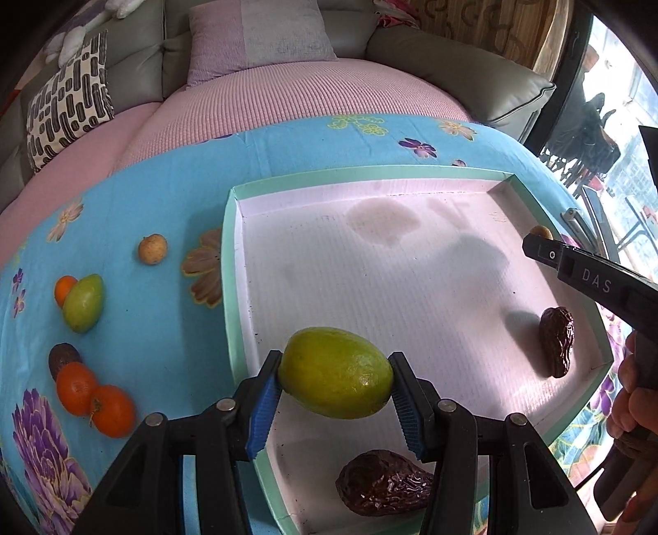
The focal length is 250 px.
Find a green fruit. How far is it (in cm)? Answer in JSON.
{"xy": [335, 372], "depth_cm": 9.1}
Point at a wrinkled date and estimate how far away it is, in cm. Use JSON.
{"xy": [384, 487], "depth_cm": 8.2}
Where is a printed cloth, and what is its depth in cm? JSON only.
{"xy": [172, 197], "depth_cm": 20.0}
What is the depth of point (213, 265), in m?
0.169
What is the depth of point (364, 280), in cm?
16.4
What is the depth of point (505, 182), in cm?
21.5
